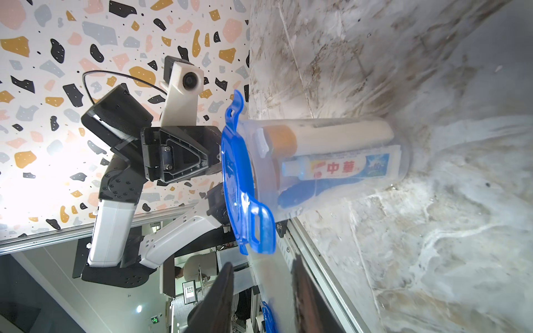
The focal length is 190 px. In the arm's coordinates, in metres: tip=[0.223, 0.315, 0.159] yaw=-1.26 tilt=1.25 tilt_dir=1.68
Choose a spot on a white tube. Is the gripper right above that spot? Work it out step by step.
White tube: at (336, 167)
Going straight down, the gripper lands at: (446, 221)
Error right in the image: about -0.043 m
Error up in the image: about 0.034 m
Image right, in the arm's axes = (cos(yaw), sin(yaw)) = (cos(-1.26), sin(-1.26)) = (0.306, -0.952)
Image up, in the arm's axes = (-sin(yaw), cos(yaw)) = (0.952, 0.306)
Move = error right * image right + error up * image up = -0.043 * (0.306, -0.952) + 0.034 * (0.952, 0.306) = (0.019, 0.051) m
Goal = tip + move = (0.223, 0.315) + (0.019, 0.051) = (0.242, 0.366) m
Distance to move = sqrt(0.019^2 + 0.051^2) = 0.054 m
Lined up (within 0.02 m)? 0.054 >= 0.02, so no
